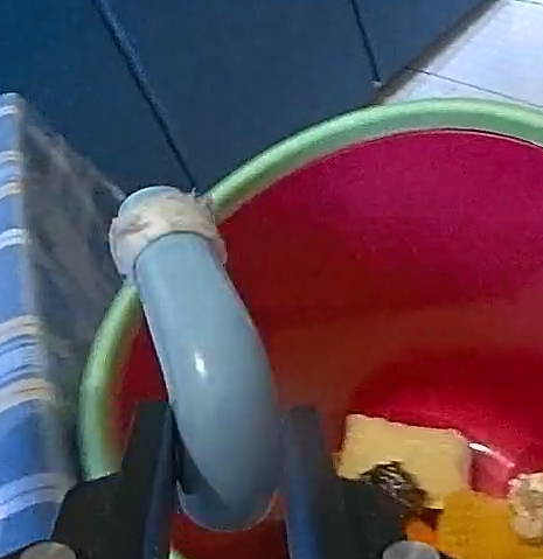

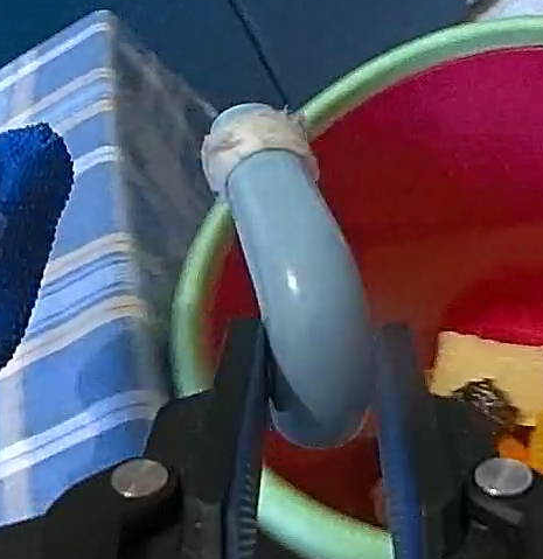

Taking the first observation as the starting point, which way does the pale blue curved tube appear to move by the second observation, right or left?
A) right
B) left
A

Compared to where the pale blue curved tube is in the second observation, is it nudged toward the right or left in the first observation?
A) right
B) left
B

